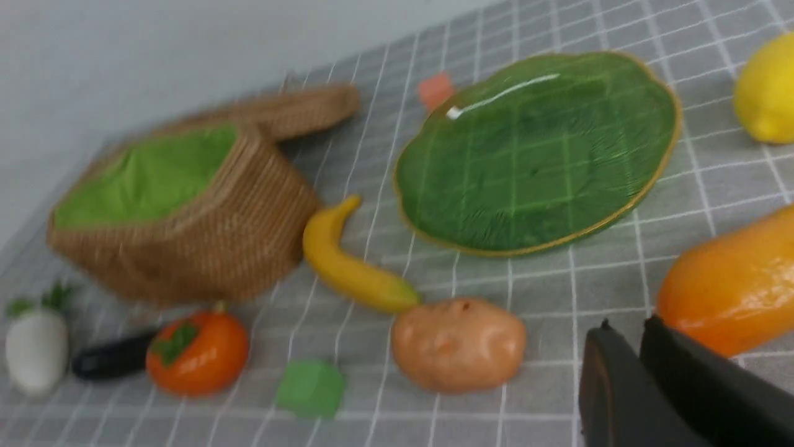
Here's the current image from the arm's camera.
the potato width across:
0.061m
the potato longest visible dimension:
0.091m
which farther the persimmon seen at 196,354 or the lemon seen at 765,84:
The persimmon
